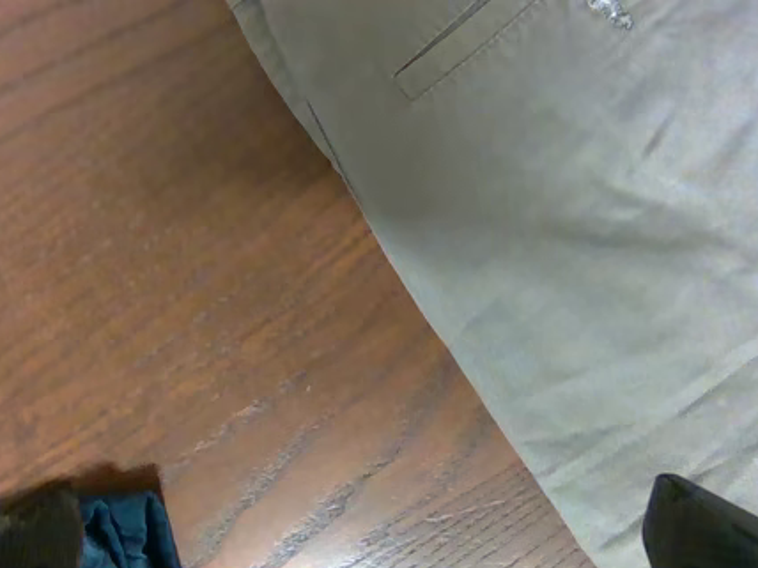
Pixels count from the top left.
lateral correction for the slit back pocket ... 24 millimeters to the right
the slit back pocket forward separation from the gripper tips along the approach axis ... 137 millimeters
